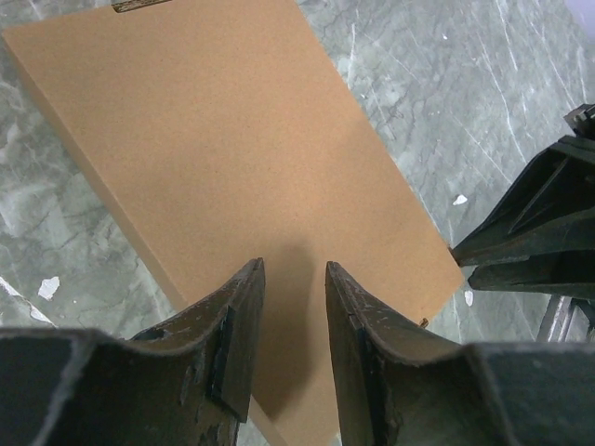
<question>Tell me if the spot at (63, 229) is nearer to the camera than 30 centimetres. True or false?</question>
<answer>True.</answer>
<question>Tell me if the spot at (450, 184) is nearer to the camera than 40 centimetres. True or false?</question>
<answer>True.</answer>
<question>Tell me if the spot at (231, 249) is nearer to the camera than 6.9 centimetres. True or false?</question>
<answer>False.</answer>
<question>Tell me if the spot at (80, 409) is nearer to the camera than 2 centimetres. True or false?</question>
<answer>False.</answer>
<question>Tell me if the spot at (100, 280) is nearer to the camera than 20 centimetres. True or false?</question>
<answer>True.</answer>
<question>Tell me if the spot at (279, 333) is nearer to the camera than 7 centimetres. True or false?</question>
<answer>False.</answer>
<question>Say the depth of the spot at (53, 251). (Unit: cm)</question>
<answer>14.6</answer>
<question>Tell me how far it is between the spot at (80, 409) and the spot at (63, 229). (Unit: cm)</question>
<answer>14.2</answer>
